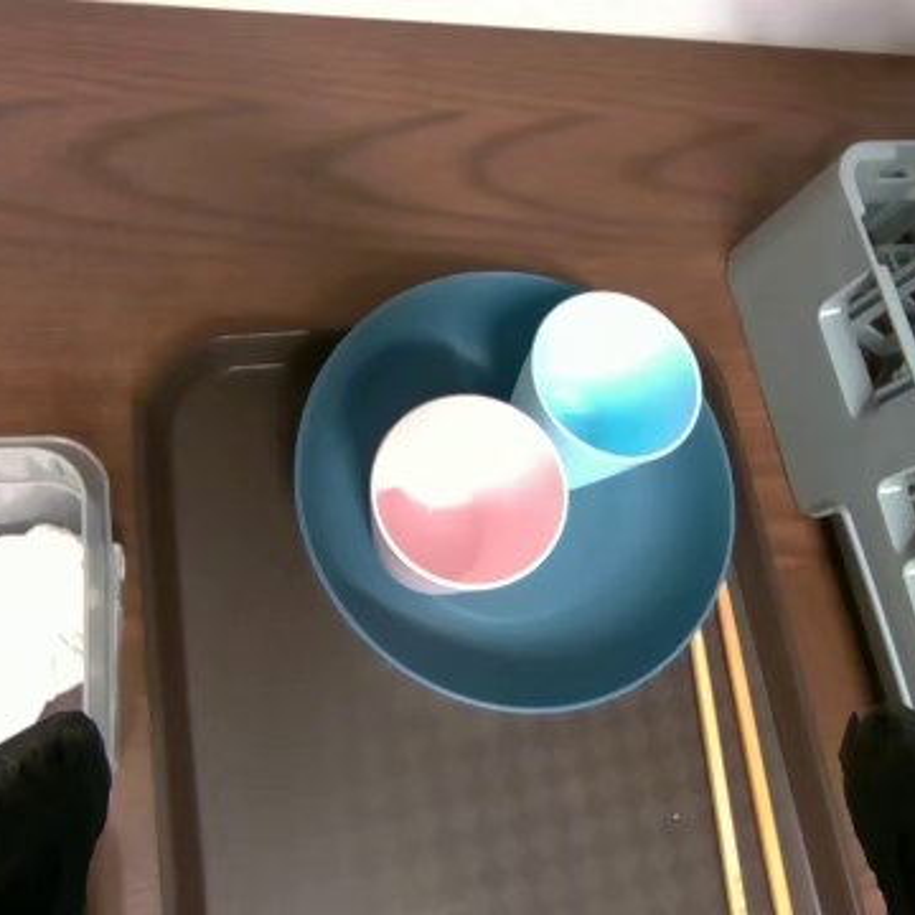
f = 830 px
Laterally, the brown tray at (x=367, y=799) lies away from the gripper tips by five centimetres left.
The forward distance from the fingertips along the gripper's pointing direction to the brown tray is eighteen centimetres.
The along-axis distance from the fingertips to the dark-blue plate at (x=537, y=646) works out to twenty-four centimetres.
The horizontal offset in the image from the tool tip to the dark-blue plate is three centimetres right.
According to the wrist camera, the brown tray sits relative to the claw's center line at twenty-one centimetres down.
